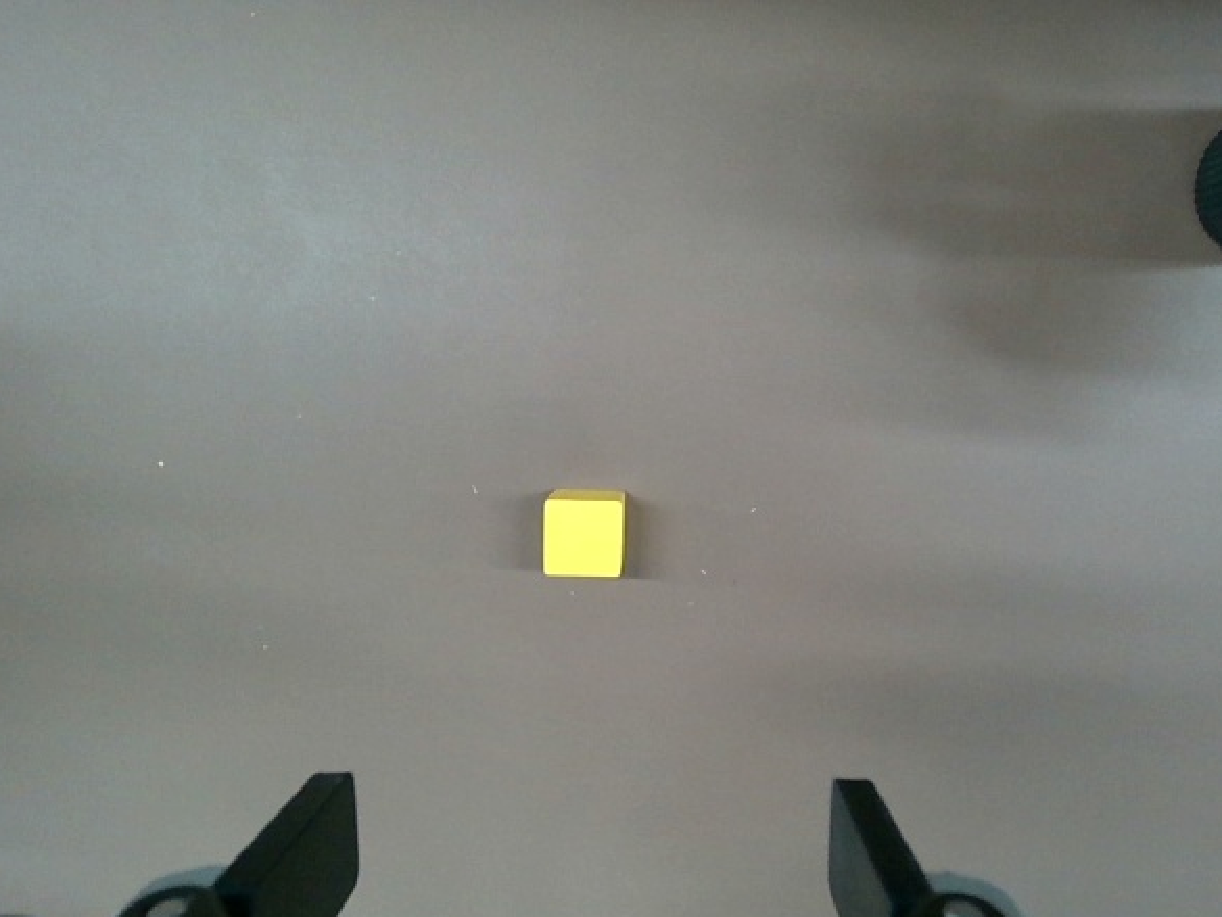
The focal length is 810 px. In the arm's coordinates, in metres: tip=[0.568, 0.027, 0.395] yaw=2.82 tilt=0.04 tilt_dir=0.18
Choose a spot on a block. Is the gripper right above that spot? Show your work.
Block: pixel (581, 521)
Spot straight below the gripper: (653, 513)
Offset right in the image ≈ -0.041 m
Offset up in the image ≈ 0.004 m
Image right, in the arm's axes = (cos(yaw), sin(yaw)) = (cos(2.82), sin(2.82)) = (-0.949, 0.316)
Image up, in the arm's axes = (-sin(yaw), cos(yaw)) = (-0.316, -0.949)
Move = offset right * image right + offset up * image up = -0.041 * (-0.949, 0.316) + 0.004 * (-0.316, -0.949) = (0.038, -0.017) m
New position = tip + move = (0.568, 0.027) + (0.038, -0.017) = (0.606, 0.010) m
Distance to move = sqrt(0.038^2 + (-0.017)^2) = 0.042 m
Lined up (within 0.02 m)? 0.042 >= 0.02, so no
